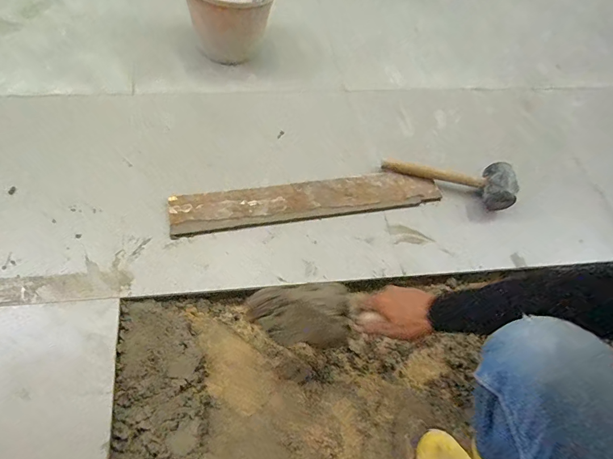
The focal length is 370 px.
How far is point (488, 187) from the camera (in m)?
0.858
